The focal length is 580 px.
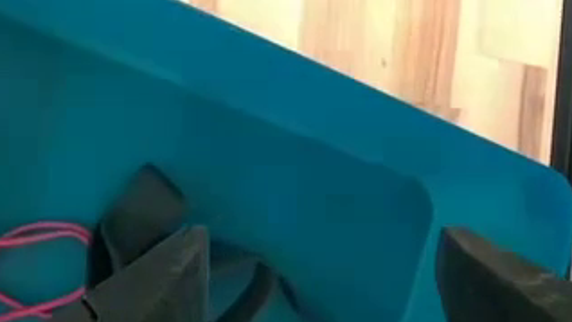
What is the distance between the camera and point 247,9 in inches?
8.85

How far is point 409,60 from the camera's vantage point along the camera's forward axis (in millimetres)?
255

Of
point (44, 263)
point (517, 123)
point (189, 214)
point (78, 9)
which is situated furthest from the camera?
point (517, 123)

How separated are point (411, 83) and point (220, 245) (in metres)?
0.109

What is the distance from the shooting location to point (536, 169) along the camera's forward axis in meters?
0.200

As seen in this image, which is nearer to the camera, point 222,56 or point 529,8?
point 222,56

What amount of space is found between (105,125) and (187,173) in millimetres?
35

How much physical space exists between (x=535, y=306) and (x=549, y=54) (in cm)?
24.3

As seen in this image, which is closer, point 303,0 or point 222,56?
point 222,56

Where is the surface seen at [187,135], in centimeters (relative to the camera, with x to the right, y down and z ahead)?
(-3.7, -0.9, 21.6)

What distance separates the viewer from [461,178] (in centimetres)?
23.5

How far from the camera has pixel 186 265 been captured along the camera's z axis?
8.6 cm

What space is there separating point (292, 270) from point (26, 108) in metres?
0.117

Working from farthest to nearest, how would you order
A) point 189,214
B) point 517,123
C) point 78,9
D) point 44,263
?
1. point 517,123
2. point 189,214
3. point 44,263
4. point 78,9

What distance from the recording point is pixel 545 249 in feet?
0.677

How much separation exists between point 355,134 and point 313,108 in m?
0.024

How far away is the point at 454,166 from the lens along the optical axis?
0.739 ft

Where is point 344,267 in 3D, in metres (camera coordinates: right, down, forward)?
(0.024, 0.044, 0.245)

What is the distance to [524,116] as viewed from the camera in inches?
11.11

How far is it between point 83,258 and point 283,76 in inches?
3.71

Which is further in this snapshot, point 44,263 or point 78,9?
point 44,263

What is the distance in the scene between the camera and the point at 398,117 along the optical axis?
189 millimetres

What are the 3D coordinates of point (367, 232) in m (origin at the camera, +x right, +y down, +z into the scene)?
(0.035, 0.030, 0.249)
